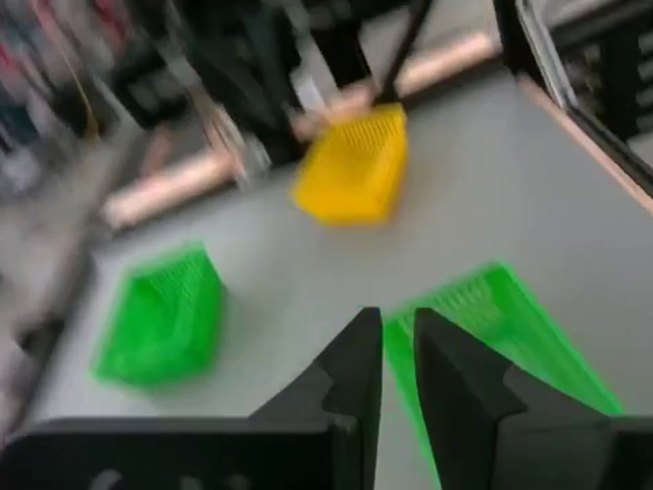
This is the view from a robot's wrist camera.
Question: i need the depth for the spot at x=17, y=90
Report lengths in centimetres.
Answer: Around 361.8 centimetres

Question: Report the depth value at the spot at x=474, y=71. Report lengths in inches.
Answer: Around 24.3 inches

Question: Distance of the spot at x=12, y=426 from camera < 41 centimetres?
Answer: No

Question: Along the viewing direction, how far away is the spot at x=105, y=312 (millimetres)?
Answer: Around 632 millimetres

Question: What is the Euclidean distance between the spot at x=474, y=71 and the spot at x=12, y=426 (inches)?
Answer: Around 29.3 inches

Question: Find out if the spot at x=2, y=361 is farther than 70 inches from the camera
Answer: Yes

